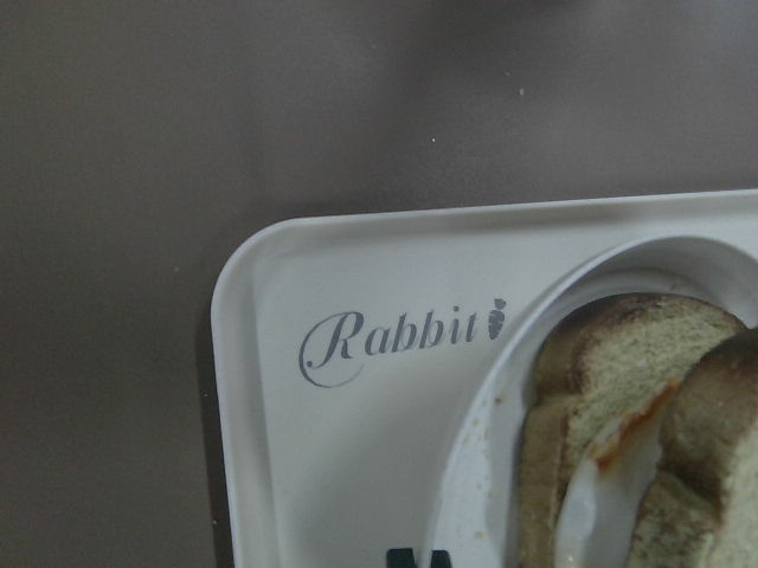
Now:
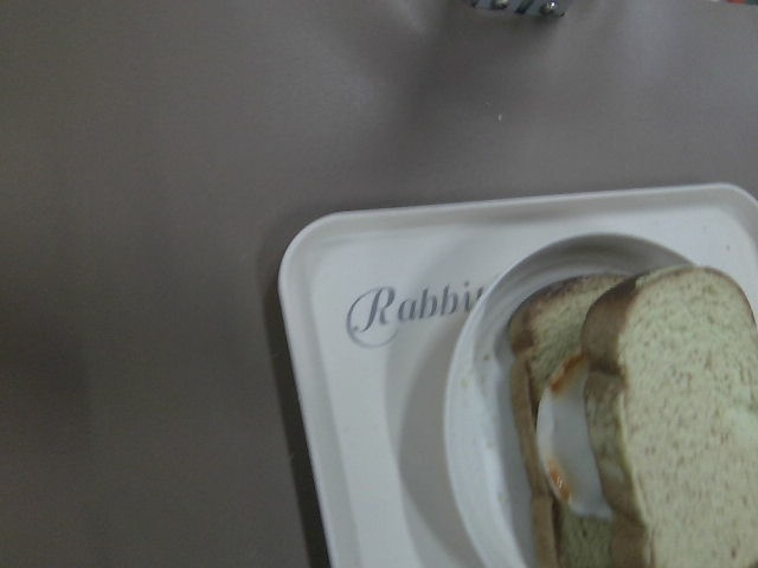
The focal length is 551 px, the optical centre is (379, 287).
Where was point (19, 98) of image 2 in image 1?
out of view
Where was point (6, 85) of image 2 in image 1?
out of view
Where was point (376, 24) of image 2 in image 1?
out of view
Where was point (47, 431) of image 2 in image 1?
out of view
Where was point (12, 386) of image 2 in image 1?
out of view
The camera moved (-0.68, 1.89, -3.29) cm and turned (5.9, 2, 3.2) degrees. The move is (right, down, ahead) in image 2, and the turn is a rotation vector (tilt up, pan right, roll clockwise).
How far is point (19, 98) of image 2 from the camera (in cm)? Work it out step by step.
In image 1: out of view, so can't triangulate
Depth by eye ≈ 23.0 cm
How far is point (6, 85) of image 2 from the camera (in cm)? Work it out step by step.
In image 1: out of view, so can't triangulate
Depth by eye ≈ 23.0 cm
